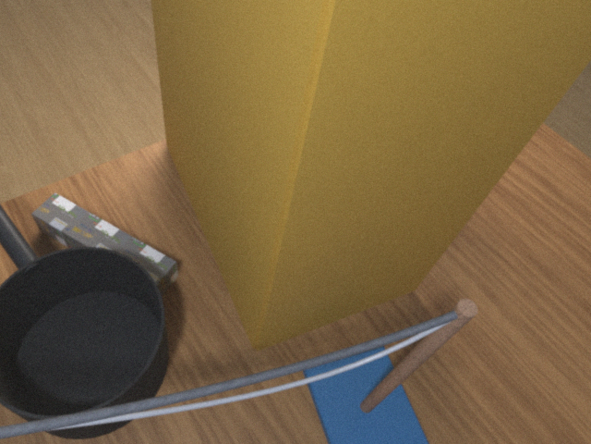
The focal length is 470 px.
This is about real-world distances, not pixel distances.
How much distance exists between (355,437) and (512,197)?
44.1 centimetres

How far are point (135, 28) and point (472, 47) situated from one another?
6.775 ft

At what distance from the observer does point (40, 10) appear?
2005 millimetres

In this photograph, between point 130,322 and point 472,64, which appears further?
point 130,322

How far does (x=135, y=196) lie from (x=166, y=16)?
0.257 metres

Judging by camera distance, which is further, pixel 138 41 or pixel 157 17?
pixel 138 41

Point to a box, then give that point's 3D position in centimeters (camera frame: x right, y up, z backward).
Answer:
(101, 234), at (-23.4, -1.5, -55.3)

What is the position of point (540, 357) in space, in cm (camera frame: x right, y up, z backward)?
(29.0, -16.1, -58.8)

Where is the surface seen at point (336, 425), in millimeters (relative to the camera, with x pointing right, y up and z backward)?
(42, -209, -490)

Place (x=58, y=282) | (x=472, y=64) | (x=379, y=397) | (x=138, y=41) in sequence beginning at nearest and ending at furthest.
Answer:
(x=472, y=64) < (x=379, y=397) < (x=58, y=282) < (x=138, y=41)

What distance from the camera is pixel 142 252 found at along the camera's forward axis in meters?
0.547

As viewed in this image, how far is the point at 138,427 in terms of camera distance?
0.472 meters

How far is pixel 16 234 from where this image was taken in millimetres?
466

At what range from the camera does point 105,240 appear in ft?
1.799

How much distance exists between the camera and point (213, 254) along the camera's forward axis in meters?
0.597

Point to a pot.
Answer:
[65, 324]

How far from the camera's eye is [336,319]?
0.570 metres

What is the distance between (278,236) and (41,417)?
251mm

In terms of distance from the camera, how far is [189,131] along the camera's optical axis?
0.522 m
